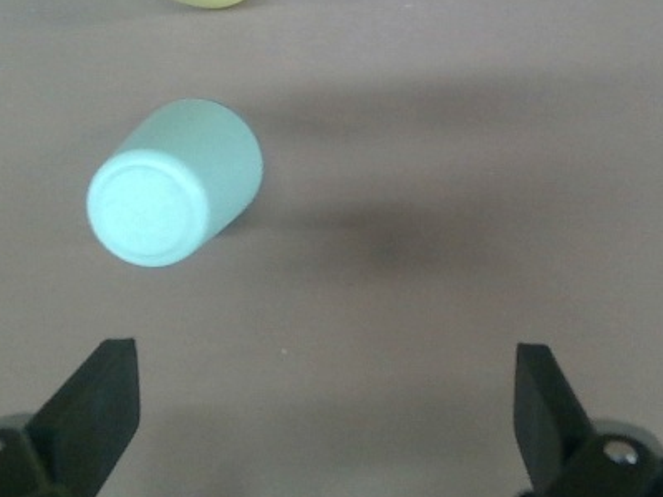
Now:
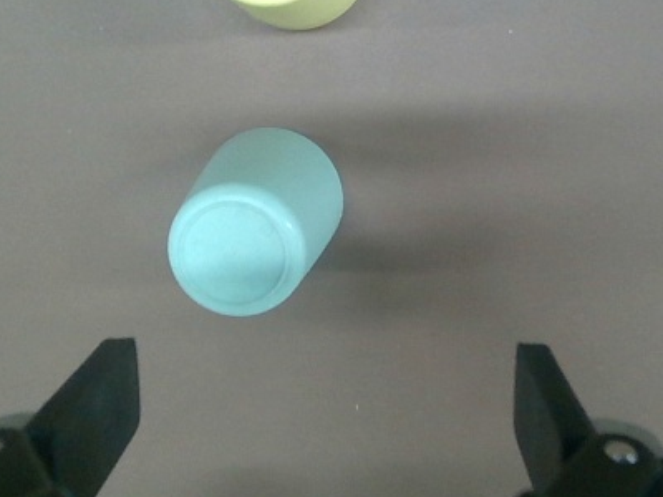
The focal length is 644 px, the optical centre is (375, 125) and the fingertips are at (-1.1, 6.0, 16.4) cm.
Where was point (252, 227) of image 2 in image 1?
[159, 188]
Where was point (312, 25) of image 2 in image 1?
[224, 4]
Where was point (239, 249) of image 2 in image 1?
[148, 207]
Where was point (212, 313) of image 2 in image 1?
[130, 264]
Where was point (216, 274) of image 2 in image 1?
[129, 229]
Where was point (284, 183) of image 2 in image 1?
[191, 148]
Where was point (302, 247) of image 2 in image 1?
[206, 205]
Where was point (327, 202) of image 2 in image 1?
[242, 166]
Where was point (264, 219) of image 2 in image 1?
[169, 180]
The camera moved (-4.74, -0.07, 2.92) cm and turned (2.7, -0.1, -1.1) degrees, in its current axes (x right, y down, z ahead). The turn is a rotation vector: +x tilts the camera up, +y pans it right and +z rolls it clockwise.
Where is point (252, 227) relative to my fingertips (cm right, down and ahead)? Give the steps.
Same point in image 1: (159, 188)
Lens distortion: small
Without the rotation = (159, 188) rotated by (-2.7, 0.1, 1.1) degrees = (158, 215)
Shift in x = 158 - 252 = -94 px
Pixels from centre = 158 - 375 = -217 px
Depth = (focal length * move right - pixels from centre * move ahead) / shift = (644 * (-4.74) - (-217) * 2.92) / (-94) = (-3052.56 - (-633.64)) / (-94) = -2418.92 / (-94) = 25.7 cm
Right of the camera = (x - centre x) * depth / focal length = (252 - 375) * 25.7 / 644 = -4.9 cm
Down from the camera = (y - centre y) * depth / focal length = (227 - 125) * 25.7 / 644 = 4.1 cm
From the fingertips = (right, down, depth) - fingertips = (-4.9, 4.1, 25.7) - (-1.1, 6.0, 16.4) = (-3.8, -1.9, 9.3) cm
Between the fingers? no
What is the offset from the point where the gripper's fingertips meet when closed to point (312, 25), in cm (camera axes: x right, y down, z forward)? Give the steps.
Same point in image 1: (224, 4)
Lens distortion: small
Without the rotation = (224, 4) rotated by (-2.7, 0.1, 1.1) degrees = (228, 32)
Shift in x = 228 - 312 = -84 px
Pixels from centre = 228 - 375 = -147 px
Depth = (focal length * move right - pixels from centre * move ahead) / shift = (644 * (-4.74) - (-147) * 2.92) / (-84) = (-3052.56 - (-429.24)) / (-84) = -2623.32 / (-84) = 31.2 cm
Right of the camera = (x - centre x) * depth / focal length = (312 - 375) * 31.2 / 644 = -3.1 cm
Down from the camera = (y - centre y) * depth / focal length = (25 - 125) * 31.2 / 644 = -4.8 cm
From the fingertips = (right, down, depth) - fingertips = (-3.1, -4.8, 31.2) - (-1.1, 6.0, 16.4) = (-2.0, -10.8, 14.8) cm
Between the fingers? no
